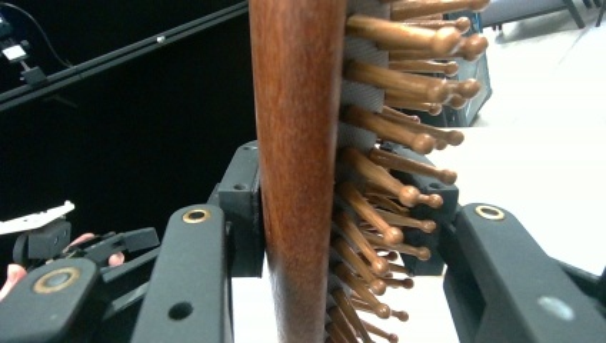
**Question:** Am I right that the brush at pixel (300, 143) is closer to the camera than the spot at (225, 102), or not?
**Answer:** Yes

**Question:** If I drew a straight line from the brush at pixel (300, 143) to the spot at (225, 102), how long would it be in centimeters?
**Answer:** Approximately 126.0 centimeters

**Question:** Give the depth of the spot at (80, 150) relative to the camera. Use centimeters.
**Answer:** Approximately 101.8 centimeters

